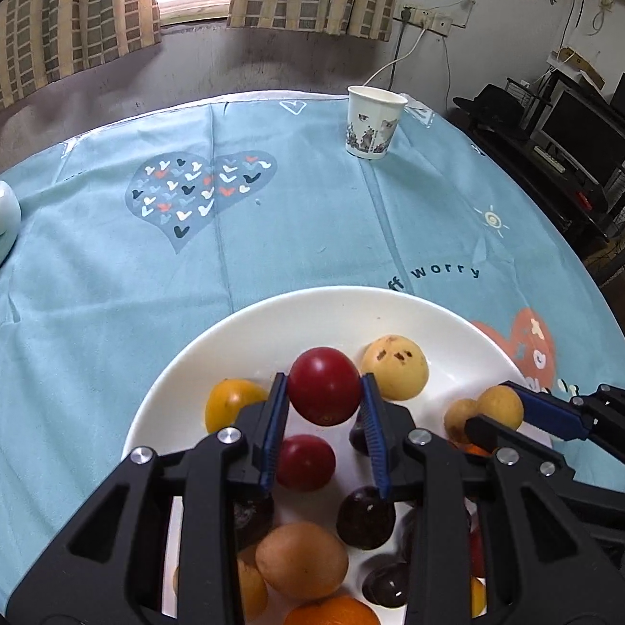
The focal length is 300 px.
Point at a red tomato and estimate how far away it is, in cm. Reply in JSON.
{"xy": [324, 382], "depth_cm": 10.8}
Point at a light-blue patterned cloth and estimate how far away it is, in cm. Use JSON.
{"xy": [164, 222], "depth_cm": 23.4}
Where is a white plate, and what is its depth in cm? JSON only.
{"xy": [257, 341], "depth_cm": 16.1}
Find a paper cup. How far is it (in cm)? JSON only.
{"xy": [375, 109], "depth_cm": 27.4}
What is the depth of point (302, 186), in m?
0.281
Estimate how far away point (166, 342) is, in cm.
17.6
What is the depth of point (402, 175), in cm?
31.9
